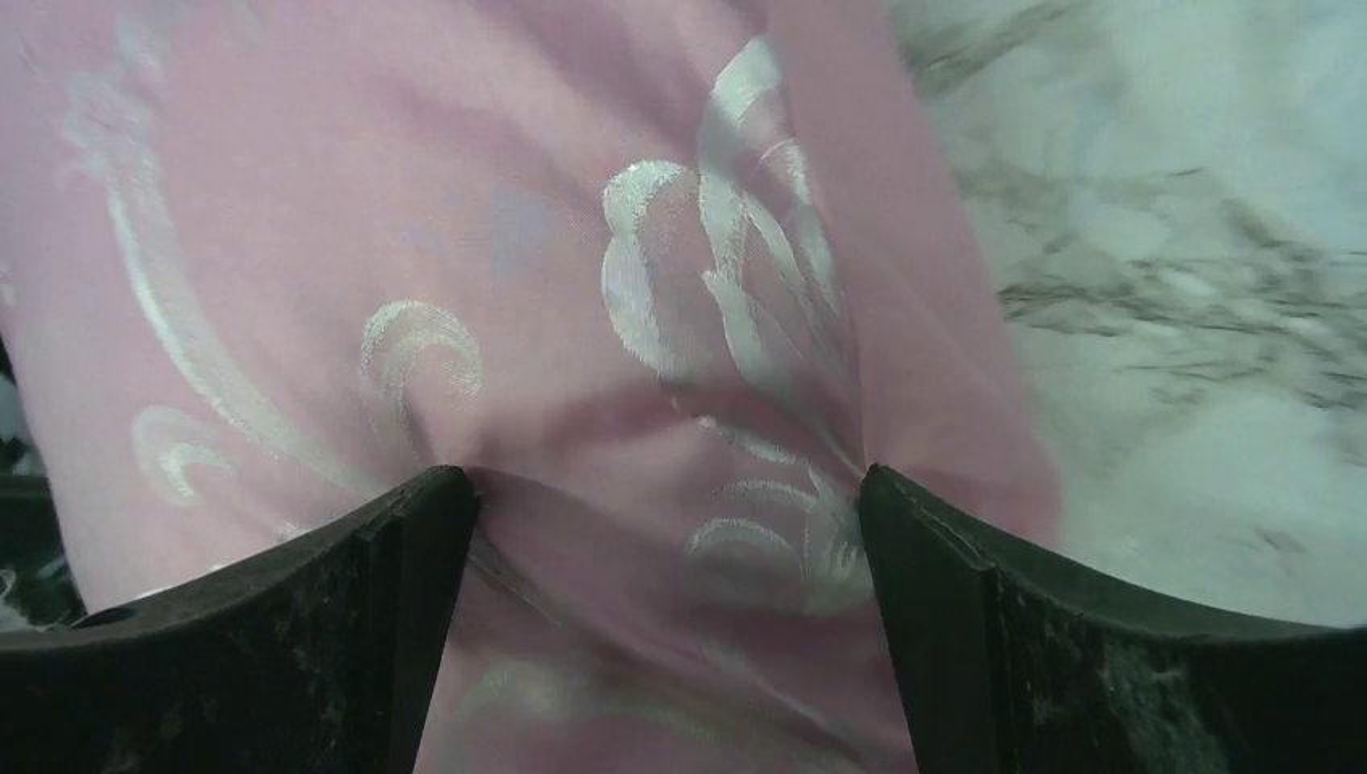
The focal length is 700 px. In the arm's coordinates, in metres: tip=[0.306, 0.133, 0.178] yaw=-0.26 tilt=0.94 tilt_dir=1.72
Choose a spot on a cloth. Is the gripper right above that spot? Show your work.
Cloth: pixel (539, 242)
Going straight down, the gripper lands at: (663, 480)
Gap right in the picture ≈ -0.014 m
Gap up in the picture ≈ 0.049 m
Picture right, in the arm's axes = (cos(yaw), sin(yaw)) = (cos(-0.26), sin(-0.26)) = (0.966, -0.257)
Picture up, in the arm's axes = (-sin(yaw), cos(yaw)) = (0.257, 0.966)
Move = gap right × picture right + gap up × picture up = -0.014 × (0.966, -0.257) + 0.049 × (0.257, 0.966) = (-0.001, 0.051) m
Goal = tip + move = (0.306, 0.133) + (-0.001, 0.051) = (0.305, 0.184) m
Length of the move = √((-0.001)² + 0.051²) = 0.051 m
Lined up (within 0.02 m)? 0.051 ≥ 0.02, so no
